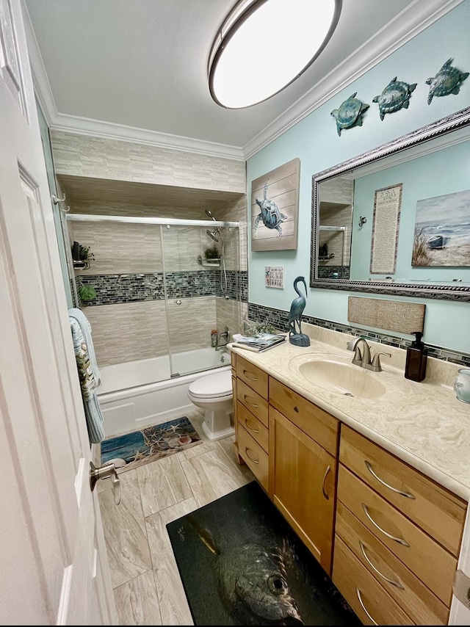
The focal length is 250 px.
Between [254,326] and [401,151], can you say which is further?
[254,326]

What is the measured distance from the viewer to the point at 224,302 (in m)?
3.04

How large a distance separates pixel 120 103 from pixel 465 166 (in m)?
1.91

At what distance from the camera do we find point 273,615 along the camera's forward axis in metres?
0.37

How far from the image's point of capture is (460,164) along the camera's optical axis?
3.32 ft

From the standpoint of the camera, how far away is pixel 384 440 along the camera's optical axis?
30.3 inches

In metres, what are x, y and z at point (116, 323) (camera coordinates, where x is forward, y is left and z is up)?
(2.83, 1.33, -0.11)

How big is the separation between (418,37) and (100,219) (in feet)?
7.54

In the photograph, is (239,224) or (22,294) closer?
(22,294)

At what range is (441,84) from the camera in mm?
1021

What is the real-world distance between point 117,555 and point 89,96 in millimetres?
2529

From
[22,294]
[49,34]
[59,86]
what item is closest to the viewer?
[22,294]

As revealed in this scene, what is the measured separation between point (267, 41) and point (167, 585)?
190cm

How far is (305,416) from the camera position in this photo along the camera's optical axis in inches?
42.5

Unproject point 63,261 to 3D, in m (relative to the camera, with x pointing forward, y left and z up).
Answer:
(1.78, 1.21, 0.37)

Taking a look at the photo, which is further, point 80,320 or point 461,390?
point 80,320

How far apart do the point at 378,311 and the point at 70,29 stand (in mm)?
1969

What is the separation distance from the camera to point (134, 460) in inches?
72.8

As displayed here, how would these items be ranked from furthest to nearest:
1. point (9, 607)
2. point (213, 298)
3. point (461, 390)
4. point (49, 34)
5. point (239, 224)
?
point (213, 298) > point (239, 224) > point (49, 34) > point (461, 390) > point (9, 607)

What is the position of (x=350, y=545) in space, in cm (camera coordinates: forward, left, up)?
(92, -42, -84)

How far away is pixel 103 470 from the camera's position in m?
0.71

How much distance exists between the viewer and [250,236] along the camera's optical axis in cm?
236

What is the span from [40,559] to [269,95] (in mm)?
1776
